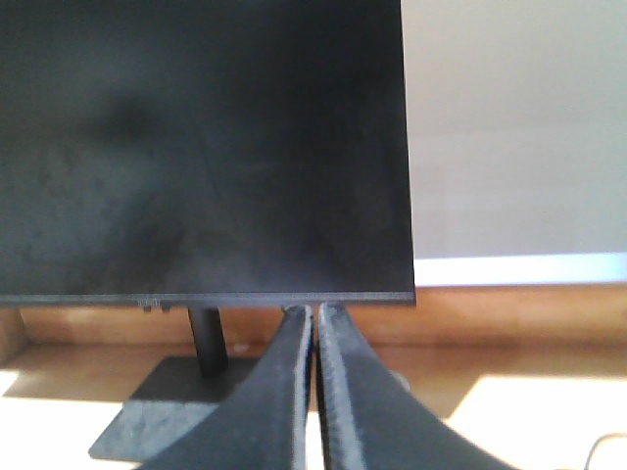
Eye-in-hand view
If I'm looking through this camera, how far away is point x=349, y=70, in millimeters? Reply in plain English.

Close to 387 mm.

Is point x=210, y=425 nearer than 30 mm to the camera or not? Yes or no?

No.

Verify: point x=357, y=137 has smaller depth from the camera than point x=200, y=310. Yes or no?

Yes.

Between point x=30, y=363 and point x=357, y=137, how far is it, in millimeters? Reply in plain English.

It's about 642 mm.

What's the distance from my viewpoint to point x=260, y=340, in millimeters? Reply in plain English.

The camera is 701 mm from point x=260, y=340.

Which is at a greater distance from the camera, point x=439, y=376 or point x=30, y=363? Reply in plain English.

Point x=30, y=363 is the more distant one.

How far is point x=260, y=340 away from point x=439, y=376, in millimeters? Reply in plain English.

The distance is about 255 mm.

